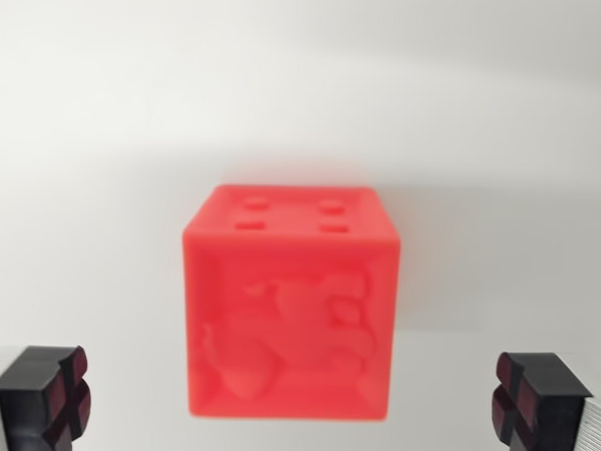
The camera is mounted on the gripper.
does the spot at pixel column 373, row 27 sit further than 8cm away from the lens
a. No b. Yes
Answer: b. Yes
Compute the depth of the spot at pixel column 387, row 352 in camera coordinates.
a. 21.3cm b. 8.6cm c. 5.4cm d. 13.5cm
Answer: d. 13.5cm
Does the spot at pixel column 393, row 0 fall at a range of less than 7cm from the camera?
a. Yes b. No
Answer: b. No
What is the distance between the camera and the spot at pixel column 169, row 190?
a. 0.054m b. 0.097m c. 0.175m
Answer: c. 0.175m
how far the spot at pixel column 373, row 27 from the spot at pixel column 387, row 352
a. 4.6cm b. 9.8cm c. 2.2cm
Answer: b. 9.8cm
